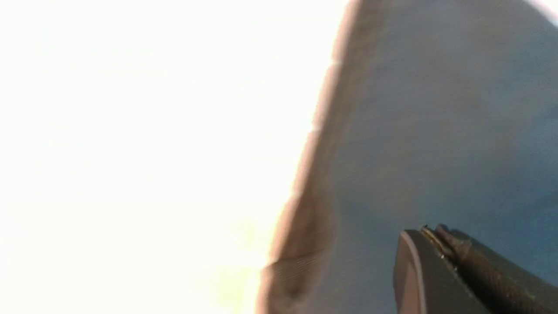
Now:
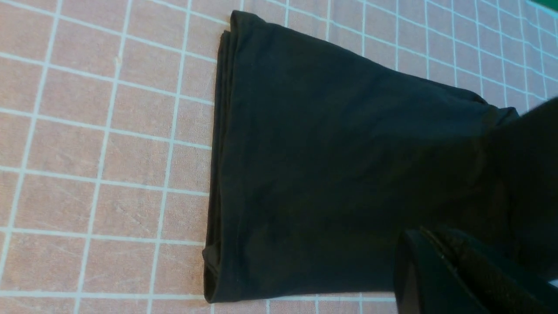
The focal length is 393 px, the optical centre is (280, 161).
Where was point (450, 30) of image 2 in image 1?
out of view
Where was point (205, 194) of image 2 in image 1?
out of view
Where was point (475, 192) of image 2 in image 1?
out of view
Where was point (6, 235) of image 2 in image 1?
out of view
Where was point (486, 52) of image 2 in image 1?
out of view
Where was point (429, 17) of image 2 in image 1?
out of view
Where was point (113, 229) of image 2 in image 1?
out of view
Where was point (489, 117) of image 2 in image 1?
out of view
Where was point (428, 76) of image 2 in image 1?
out of view
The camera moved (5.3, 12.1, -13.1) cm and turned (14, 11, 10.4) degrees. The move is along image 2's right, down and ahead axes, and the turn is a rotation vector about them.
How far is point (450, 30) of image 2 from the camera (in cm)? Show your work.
Match in image 1: out of view, so can't triangulate
Estimated depth ≈ 50.9 cm
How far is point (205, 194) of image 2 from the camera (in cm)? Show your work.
Match in image 1: out of view, so can't triangulate
Estimated depth ≈ 32.2 cm
